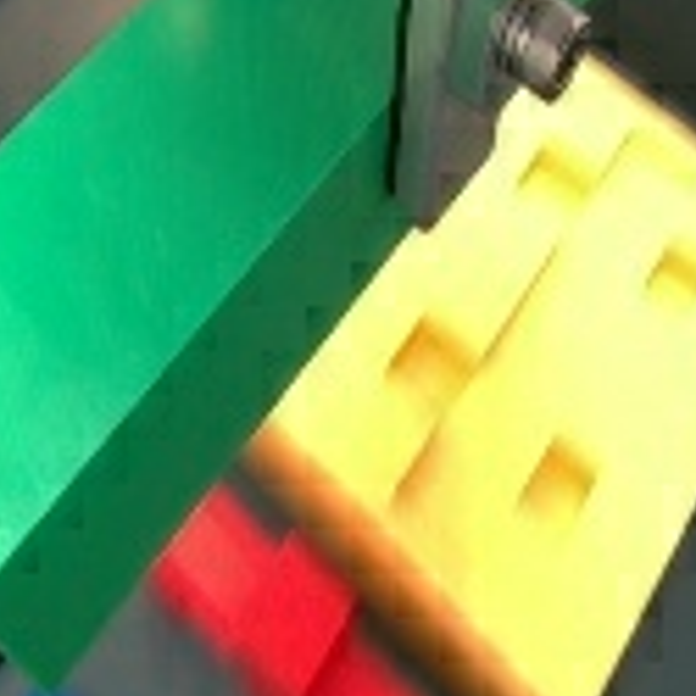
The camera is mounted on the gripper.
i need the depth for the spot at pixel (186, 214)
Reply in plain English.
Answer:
Looks like 12.7 cm.
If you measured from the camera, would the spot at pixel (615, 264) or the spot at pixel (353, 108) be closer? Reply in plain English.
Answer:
The spot at pixel (353, 108) is nearer the lens.
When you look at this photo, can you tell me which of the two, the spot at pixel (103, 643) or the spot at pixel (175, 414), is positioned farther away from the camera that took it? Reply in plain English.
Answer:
My answer is the spot at pixel (103, 643).
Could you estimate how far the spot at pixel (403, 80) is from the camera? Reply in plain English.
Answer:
Its depth is about 13.4 cm.
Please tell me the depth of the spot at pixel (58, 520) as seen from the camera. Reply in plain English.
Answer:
Around 11.2 cm.
